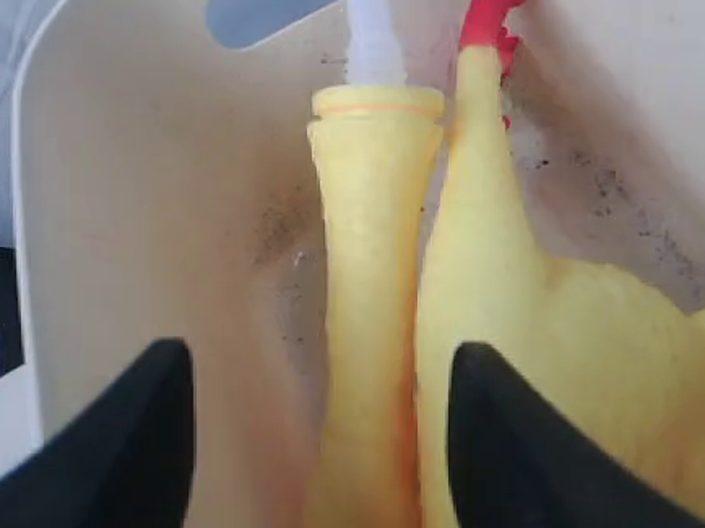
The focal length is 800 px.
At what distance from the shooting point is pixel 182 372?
109 mm

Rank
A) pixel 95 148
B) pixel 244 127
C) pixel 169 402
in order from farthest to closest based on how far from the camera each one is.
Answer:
1. pixel 244 127
2. pixel 95 148
3. pixel 169 402

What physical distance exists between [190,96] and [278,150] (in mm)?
48

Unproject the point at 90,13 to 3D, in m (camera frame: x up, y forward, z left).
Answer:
(0.071, 0.220, 0.075)

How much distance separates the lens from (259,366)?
29.0 centimetres

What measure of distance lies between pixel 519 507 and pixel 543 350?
0.335ft

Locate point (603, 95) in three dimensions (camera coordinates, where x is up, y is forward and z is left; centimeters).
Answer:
(5.9, 27.8, -8.7)

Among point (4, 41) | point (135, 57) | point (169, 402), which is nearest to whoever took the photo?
point (169, 402)

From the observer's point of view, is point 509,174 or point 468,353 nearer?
point 468,353

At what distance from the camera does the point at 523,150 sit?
325 mm

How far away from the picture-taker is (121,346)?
18.2cm

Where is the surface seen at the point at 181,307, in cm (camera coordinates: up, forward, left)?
(-1.3, 23.2, 5.0)

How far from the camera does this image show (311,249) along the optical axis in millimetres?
329

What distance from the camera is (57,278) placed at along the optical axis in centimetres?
17.3

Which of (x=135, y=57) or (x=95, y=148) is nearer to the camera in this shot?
(x=95, y=148)

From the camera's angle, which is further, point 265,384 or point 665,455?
point 265,384

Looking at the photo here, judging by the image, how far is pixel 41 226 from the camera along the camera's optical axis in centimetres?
17.8

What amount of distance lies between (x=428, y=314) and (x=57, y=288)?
9.0 cm

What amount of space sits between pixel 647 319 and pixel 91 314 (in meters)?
0.129

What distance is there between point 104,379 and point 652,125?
190 millimetres

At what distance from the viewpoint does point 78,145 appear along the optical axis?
20.7 cm

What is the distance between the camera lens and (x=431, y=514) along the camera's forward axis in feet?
0.629

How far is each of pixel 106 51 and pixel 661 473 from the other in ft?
0.591
